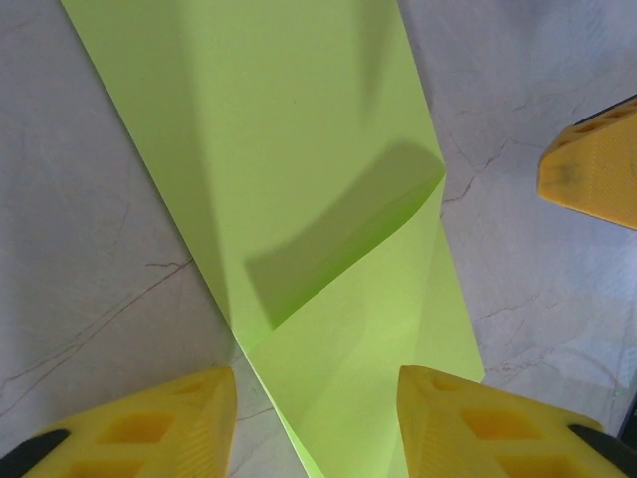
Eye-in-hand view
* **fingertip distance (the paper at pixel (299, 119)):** 0.072 metres
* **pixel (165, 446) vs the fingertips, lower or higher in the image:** lower
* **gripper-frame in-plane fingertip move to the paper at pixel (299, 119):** left: 0.005 metres, then up: 0.054 metres
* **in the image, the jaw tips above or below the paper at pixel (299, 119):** below
